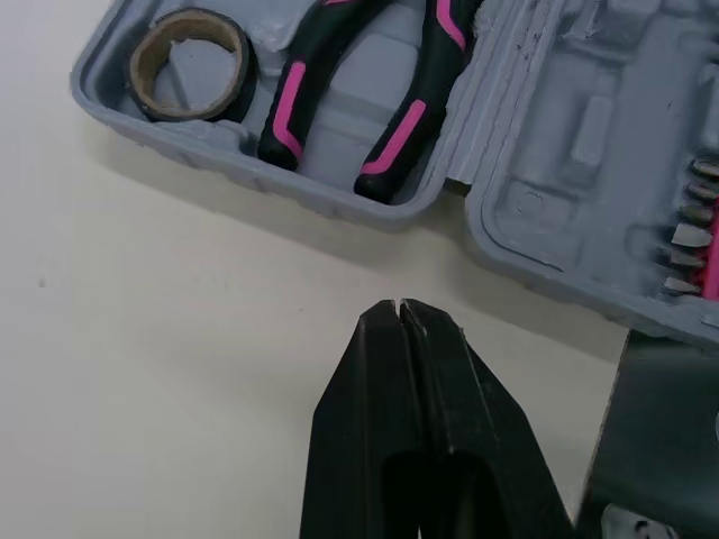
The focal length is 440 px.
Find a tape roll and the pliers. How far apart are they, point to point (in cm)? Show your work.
Tape roll: pixel (191, 23), depth ≈ 15.1 cm
Pliers: pixel (333, 23), depth ≈ 14.6 cm
Difference across the image ≈ 4.9 cm
Depth difference = 15.1 − 14.6 = 0.5 cm
Distance = √(difference across the image² + depth difference²) = √(4.9² + 0.5²) = 4.9 cm
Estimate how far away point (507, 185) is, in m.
0.137
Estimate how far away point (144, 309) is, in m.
0.144
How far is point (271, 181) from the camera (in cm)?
13.3
